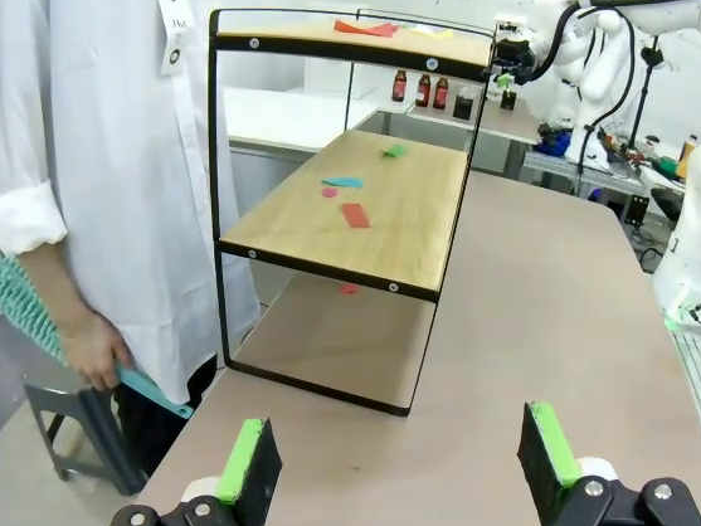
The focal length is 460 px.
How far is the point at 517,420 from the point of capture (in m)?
0.45

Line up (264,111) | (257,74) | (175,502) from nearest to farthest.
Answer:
(175,502) < (264,111) < (257,74)

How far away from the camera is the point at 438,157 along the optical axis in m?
0.65

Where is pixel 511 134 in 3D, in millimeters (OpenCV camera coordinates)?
(707, -578, 1888)

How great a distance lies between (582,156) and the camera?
1.81m

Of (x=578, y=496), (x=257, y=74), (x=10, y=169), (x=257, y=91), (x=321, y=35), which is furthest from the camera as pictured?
(x=257, y=74)

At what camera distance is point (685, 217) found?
82.6 centimetres

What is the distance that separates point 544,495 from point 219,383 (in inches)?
16.56

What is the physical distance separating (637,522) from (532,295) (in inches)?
24.67

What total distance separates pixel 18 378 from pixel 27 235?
1.37 metres

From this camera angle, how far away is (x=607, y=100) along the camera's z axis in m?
1.72

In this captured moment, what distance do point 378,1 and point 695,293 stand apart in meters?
2.75

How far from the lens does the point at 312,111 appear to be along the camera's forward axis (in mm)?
1455

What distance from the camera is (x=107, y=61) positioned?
0.43 meters

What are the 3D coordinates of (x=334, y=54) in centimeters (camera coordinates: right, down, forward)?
(-1.2, -14.4, 29.3)

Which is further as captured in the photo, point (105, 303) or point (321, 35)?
point (105, 303)

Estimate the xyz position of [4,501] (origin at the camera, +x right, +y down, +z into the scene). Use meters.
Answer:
(-1.092, 0.718, 0.982)

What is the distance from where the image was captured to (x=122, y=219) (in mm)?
532

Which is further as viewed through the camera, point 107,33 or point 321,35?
point 107,33

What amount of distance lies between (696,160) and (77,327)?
119.5 cm

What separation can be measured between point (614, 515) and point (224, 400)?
42.4cm

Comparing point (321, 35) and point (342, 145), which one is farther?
point (342, 145)

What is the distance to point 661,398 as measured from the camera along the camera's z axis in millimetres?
487
